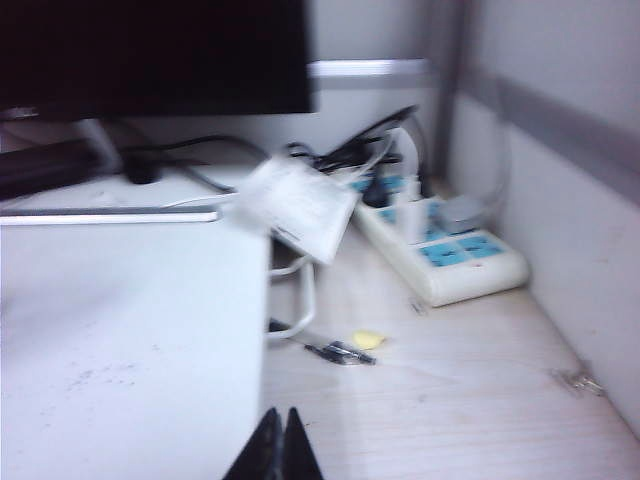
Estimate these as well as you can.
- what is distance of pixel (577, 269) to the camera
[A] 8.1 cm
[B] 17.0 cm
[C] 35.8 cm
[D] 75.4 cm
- [C] 35.8 cm
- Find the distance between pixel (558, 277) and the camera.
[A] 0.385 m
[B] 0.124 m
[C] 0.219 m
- [A] 0.385 m
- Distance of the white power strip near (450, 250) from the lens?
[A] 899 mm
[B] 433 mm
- [B] 433 mm
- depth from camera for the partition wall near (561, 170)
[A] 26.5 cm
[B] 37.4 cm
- [B] 37.4 cm
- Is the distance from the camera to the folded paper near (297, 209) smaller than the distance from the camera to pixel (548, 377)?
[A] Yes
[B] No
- [B] No
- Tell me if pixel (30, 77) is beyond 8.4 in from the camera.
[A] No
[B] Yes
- [B] Yes
